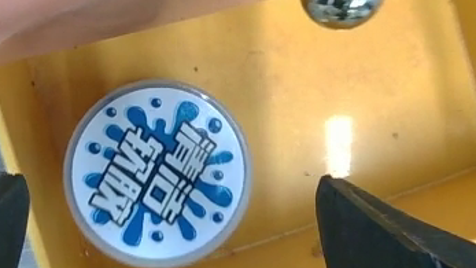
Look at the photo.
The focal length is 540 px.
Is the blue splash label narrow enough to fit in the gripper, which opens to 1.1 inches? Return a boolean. false
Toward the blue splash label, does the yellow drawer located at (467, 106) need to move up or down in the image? down
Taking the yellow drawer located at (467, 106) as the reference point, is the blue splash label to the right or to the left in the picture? left
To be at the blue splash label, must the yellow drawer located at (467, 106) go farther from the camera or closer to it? closer
